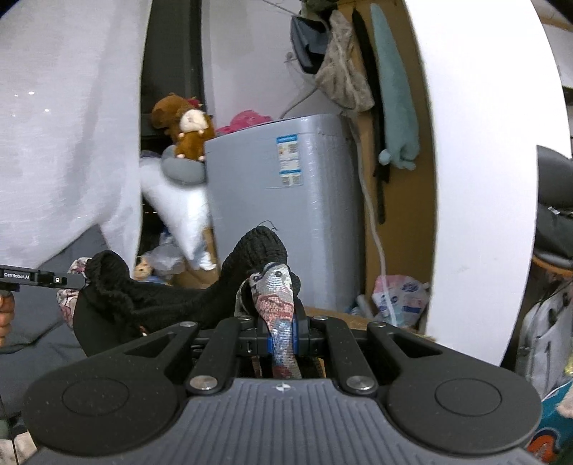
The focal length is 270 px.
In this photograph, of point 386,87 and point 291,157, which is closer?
point 386,87

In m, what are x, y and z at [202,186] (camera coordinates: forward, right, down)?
(0.984, -0.318, -0.220)

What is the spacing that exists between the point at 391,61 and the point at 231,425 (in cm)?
77.7

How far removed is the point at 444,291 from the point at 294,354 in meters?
0.563

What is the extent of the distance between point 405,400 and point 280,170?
79.5 centimetres

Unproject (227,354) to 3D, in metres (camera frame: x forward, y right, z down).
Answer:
(0.071, -0.016, 0.032)

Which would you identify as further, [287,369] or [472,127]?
[472,127]

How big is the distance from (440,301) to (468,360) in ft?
1.895

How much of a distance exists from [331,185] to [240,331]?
693 millimetres

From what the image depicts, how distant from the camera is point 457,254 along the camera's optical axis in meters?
0.486

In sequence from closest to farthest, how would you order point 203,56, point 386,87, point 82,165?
point 386,87 → point 82,165 → point 203,56

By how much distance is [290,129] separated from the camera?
0.733m

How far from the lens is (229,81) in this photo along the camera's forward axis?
114.4 centimetres

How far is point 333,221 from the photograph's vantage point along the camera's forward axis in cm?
76.1

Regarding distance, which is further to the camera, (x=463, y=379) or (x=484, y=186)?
(x=484, y=186)

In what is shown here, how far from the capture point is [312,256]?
0.822m

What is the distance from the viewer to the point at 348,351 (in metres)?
0.073

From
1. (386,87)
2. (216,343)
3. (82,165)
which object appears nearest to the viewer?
(216,343)

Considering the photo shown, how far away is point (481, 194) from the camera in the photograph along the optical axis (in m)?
0.419

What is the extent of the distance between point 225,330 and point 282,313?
0.028 m

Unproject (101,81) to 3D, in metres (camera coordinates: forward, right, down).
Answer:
(0.685, -0.691, -0.615)

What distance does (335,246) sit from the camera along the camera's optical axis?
2.537ft

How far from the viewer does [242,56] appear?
107.5cm
